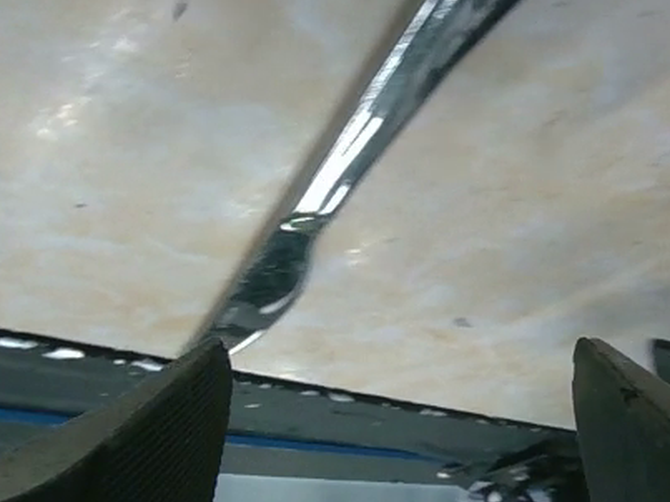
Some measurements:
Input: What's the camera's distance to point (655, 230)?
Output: Approximately 21.6 cm.
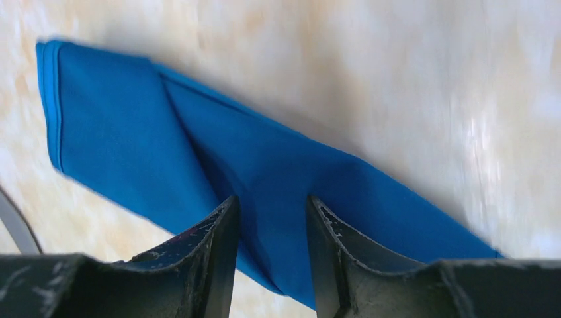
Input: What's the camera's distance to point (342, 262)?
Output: Approximately 7.0 cm.
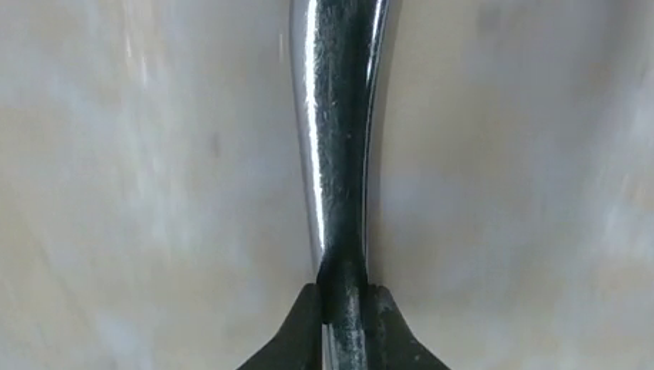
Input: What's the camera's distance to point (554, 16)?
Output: Approximately 11.8 cm.
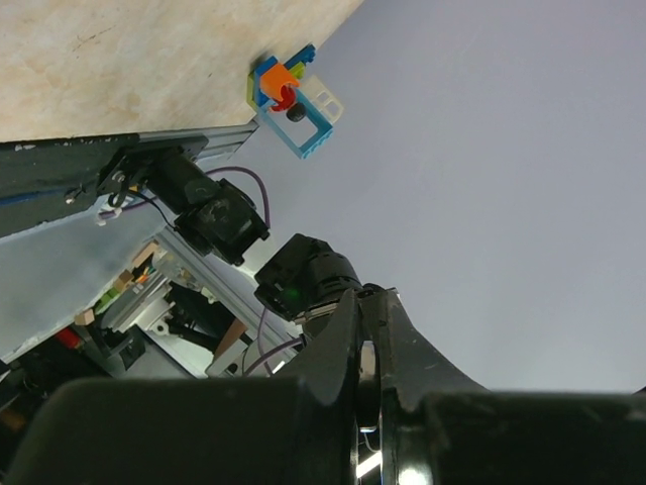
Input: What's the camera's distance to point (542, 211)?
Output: Approximately 77.8 cm.
